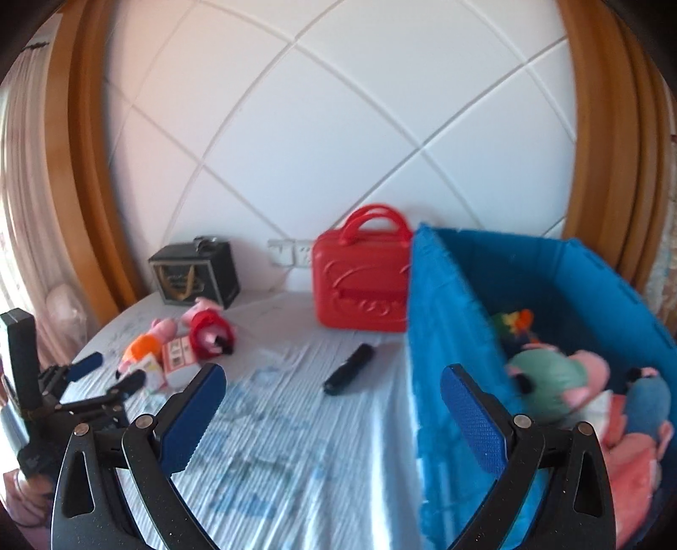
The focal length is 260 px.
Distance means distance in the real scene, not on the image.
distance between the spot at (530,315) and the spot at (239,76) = 89.7 cm.
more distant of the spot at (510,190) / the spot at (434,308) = The spot at (510,190).
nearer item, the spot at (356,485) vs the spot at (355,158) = The spot at (356,485).
